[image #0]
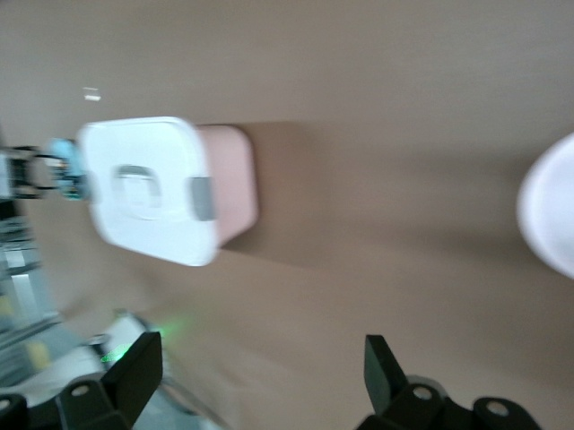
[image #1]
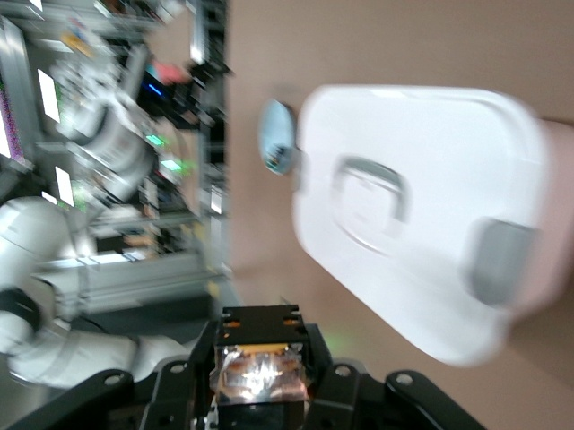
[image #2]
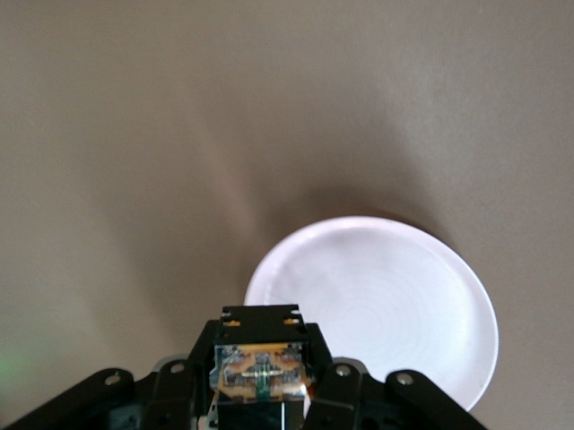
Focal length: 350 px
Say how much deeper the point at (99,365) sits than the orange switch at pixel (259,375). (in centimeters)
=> 23.6 cm
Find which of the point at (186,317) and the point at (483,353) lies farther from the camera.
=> the point at (186,317)
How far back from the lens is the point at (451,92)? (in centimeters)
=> 22.9 cm
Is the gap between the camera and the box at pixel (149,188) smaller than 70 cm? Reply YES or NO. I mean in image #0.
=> YES
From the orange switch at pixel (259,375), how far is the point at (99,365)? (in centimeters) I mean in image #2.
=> 31.7 cm
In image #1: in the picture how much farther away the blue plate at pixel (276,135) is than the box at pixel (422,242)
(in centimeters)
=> 61.6 cm
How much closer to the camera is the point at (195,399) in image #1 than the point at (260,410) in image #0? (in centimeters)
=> 70.7 cm
